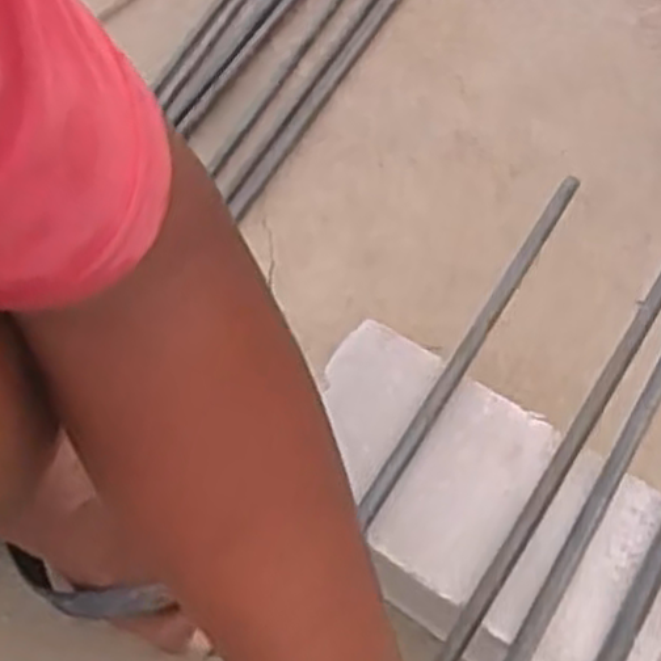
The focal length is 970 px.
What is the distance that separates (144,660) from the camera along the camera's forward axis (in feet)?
2.204

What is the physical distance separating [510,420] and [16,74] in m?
0.333

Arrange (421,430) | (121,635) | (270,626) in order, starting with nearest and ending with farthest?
(270,626) < (421,430) < (121,635)

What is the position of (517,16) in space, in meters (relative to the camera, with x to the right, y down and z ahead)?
(0.174, -0.291, 0.865)

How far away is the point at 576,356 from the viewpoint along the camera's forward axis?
0.710m

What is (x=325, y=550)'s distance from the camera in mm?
323

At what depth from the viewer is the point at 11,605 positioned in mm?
695

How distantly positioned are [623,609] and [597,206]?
389 mm

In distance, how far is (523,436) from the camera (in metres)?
0.493

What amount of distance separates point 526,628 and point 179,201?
264 mm

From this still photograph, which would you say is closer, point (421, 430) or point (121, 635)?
point (421, 430)

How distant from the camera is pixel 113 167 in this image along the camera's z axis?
26.2 centimetres

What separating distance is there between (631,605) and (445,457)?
10.7 cm

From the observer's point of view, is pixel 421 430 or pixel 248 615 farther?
pixel 421 430

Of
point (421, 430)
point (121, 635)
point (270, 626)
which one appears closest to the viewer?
point (270, 626)

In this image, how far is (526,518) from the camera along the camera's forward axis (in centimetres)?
46.1

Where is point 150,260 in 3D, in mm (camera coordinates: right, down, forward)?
(-51, -21, 281)

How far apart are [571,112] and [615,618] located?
471 millimetres

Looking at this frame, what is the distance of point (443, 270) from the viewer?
0.752m

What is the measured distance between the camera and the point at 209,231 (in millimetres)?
304

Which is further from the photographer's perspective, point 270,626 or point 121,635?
point 121,635

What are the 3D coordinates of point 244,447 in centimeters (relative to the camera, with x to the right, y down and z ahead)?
(-2.5, 3.3, 29.5)

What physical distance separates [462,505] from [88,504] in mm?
262
